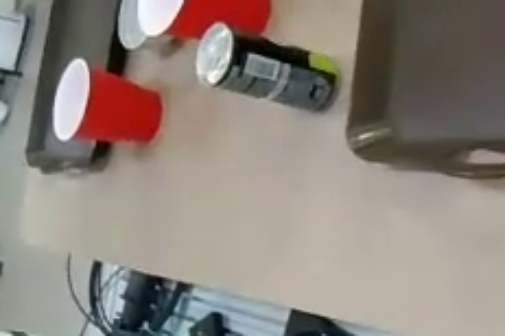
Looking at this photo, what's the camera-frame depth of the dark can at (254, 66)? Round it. That's 62 centimeters.
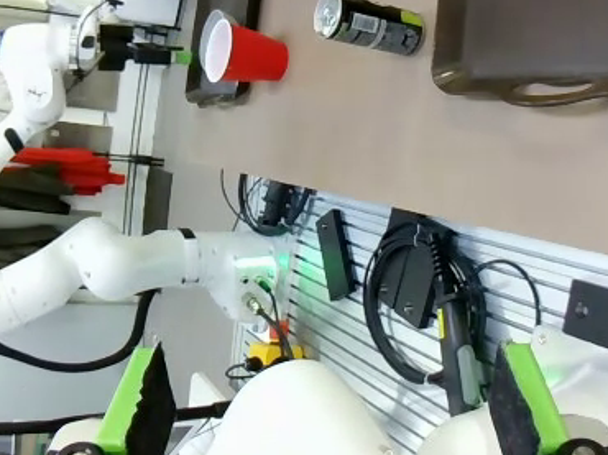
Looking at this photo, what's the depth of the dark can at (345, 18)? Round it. That's 59 centimeters.
